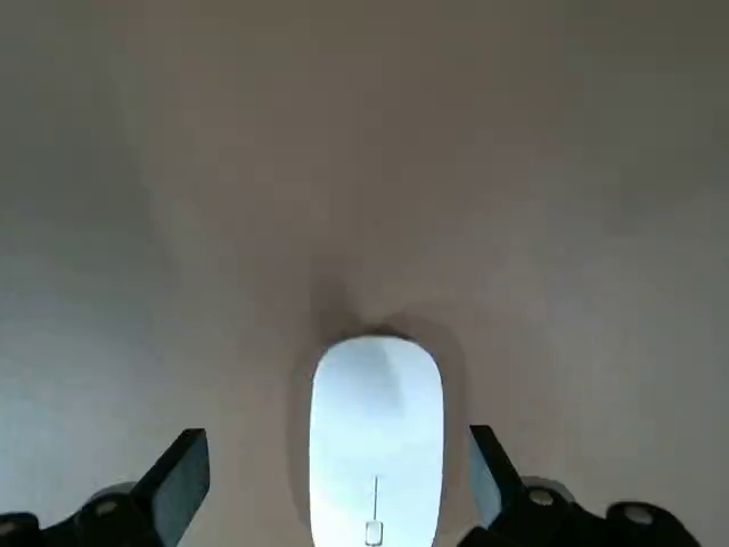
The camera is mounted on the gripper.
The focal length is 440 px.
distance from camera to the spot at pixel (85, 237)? 193mm from the camera.
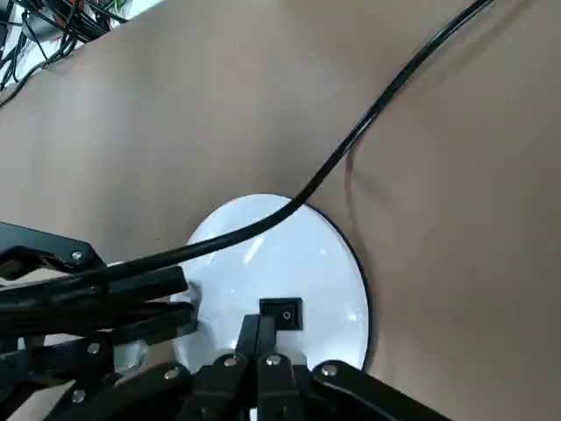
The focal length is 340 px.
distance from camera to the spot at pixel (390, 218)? 169mm from the camera.
